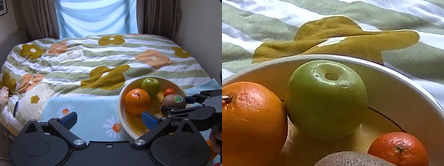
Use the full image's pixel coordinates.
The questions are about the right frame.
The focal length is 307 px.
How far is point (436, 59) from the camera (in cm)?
51.6
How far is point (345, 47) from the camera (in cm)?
53.3
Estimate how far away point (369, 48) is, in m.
0.53
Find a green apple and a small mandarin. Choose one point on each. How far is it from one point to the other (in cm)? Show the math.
Green apple: at (327, 100), depth ≈ 17.8 cm
Small mandarin: at (398, 153), depth ≈ 17.0 cm
Gap in the image plane ≈ 5.1 cm
Depth gap = 17.8 - 17.0 = 0.8 cm
Total distance = √(gap in the image plane² + depth gap²) = √(5.1² + 0.8²) = 5.2 cm
